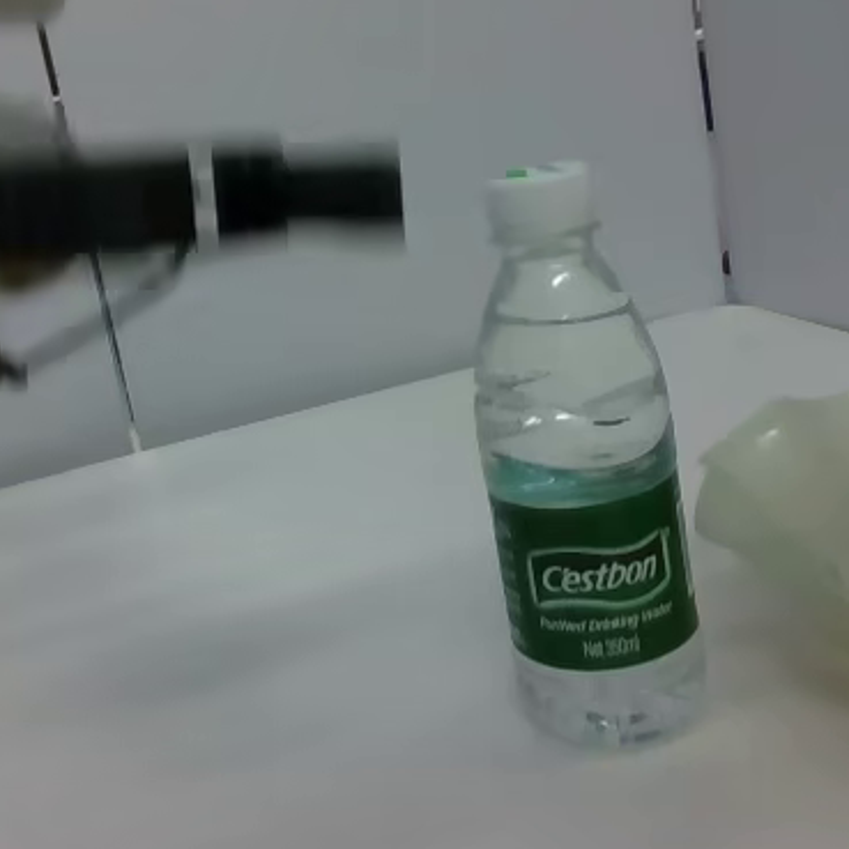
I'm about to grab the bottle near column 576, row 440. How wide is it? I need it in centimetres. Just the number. 5.7
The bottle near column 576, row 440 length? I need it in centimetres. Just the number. 18.0
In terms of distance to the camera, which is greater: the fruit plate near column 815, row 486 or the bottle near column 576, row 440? fruit plate
